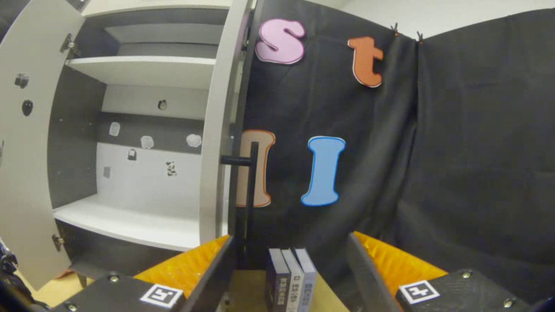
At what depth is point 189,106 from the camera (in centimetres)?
63.6

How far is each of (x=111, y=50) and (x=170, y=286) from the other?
2.678ft

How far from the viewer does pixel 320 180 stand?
2.768 feet

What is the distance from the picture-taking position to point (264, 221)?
2.744ft

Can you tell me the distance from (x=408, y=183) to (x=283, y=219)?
0.542 m

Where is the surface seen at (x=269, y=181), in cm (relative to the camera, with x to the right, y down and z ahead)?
(-2.9, 10.6, 82.4)

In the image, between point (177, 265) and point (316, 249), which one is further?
point (316, 249)

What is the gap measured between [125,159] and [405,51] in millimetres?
1258

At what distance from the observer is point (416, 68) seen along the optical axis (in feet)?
2.710

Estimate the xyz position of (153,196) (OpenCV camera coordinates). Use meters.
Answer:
(-0.407, 0.155, 0.647)

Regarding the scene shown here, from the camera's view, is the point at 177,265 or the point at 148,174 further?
the point at 148,174

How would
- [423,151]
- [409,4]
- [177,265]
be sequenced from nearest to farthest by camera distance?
[177,265] < [423,151] < [409,4]

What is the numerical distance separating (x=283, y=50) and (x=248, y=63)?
0.420 meters

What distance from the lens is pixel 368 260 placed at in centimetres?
10.7

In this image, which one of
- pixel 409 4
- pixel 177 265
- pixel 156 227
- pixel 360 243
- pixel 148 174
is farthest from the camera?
pixel 409 4

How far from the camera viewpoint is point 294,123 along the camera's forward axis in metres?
0.803

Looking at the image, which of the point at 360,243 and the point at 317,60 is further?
the point at 317,60

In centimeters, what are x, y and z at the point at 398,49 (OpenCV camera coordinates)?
(54.9, -54.9, 81.2)

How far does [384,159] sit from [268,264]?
61.3 centimetres

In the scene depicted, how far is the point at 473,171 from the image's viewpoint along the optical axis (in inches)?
21.90

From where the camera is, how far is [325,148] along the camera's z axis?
82.8 cm

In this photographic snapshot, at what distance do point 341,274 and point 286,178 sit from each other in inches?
23.72

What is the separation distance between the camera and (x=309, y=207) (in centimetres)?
86.5
